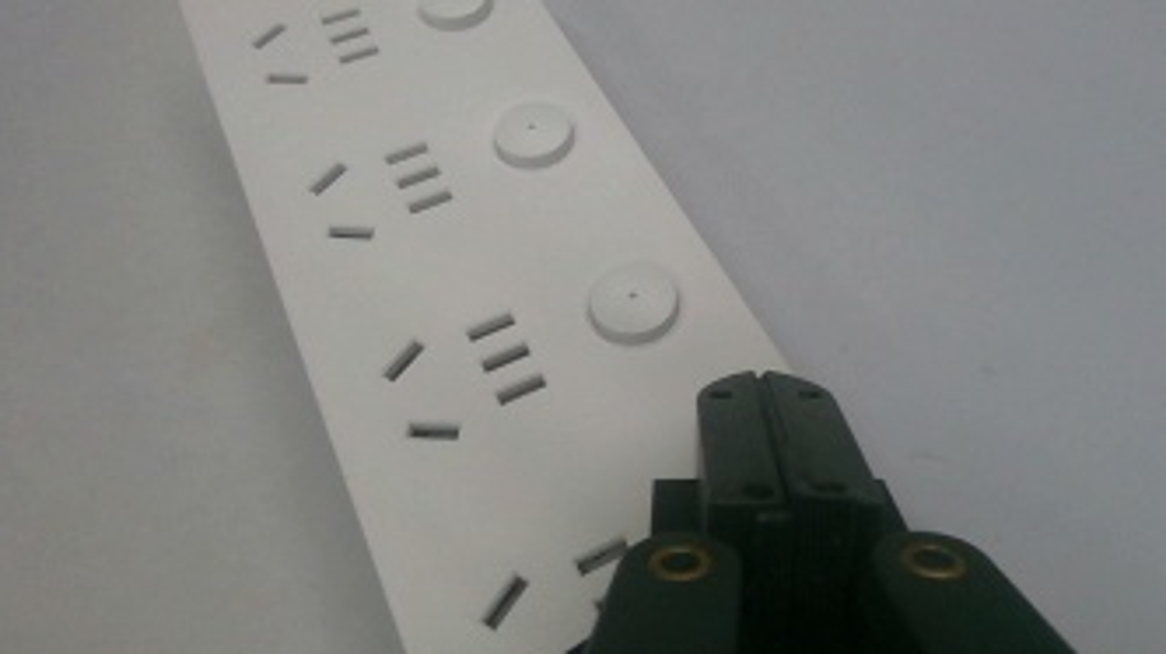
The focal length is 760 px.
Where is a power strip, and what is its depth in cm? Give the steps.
Location: (407, 271)
Endpoints: (300, 342), (681, 211)
Size in pixels = √((681 - 300)² + (342 - 211)²) = 403 px
Real size ≈ 6.7 cm
Distance = focal length × real size / size in pixels = 760 × 6.7 / 403 = 12.6 cm
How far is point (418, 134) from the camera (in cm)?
14.0
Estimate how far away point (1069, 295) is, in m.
0.166
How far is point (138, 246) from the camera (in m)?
0.164
